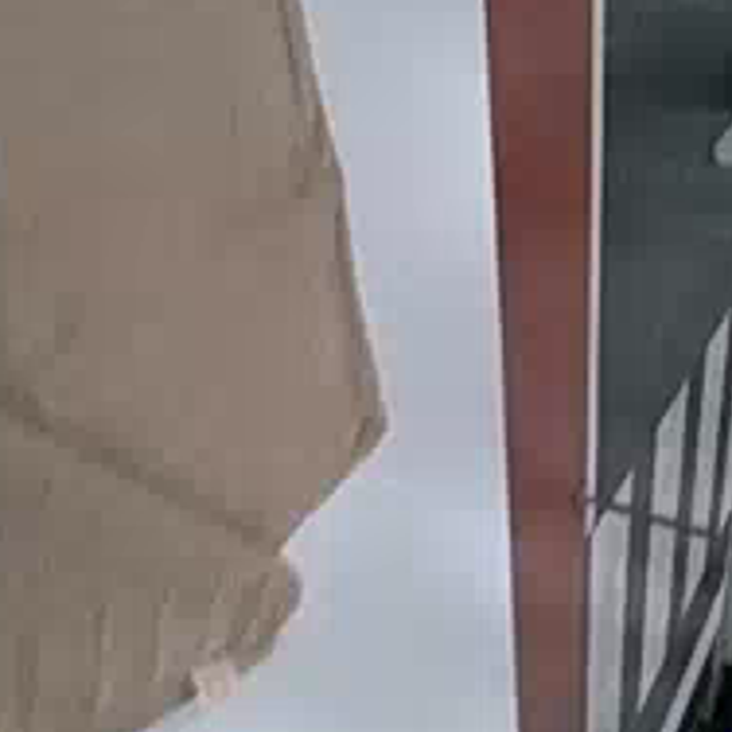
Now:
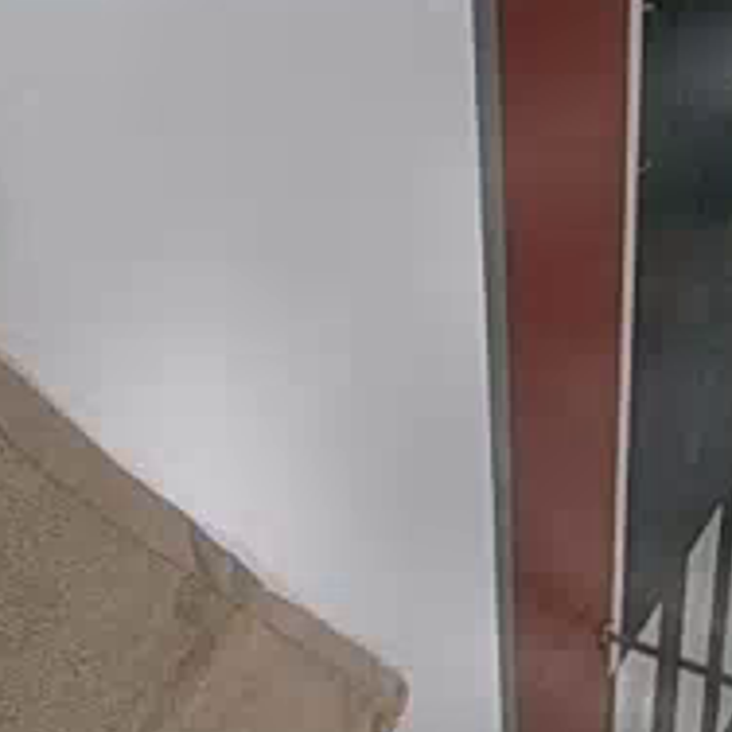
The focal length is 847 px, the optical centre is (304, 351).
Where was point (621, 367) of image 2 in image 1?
[591, 242]
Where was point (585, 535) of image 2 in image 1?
[561, 404]
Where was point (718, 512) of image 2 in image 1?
[685, 387]
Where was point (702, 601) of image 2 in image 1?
[671, 476]
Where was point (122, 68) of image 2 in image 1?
out of view
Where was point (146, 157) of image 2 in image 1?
out of view
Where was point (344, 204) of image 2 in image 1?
out of view
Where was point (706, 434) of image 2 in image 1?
[673, 311]
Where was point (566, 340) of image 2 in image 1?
[539, 212]
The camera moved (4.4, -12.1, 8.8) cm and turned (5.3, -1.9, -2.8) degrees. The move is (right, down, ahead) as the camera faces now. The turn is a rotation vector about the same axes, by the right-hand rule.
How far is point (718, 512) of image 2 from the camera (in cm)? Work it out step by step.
In image 1: (685, 387)
Lens distortion: small
Without the rotation = (685, 387) rotated by (-5.3, 1.9, 2.8) degrees = (719, 487)
Parallax in y = 487 - 512 = -25 px
Pixels from centre = 487 - 351 = 136 px
Depth = (focal length * move down - pixels from centre * move ahead) / parallax = (847 * (-12.1) - 136 * 8.8) / (-25) = (-10248.7 - 1196.8) / (-25) = -11445.5 / (-25) = 457.8 cm
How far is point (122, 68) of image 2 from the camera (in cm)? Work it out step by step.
In image 1: out of view, so can't triangulate
Estimated depth: about 25.0 cm
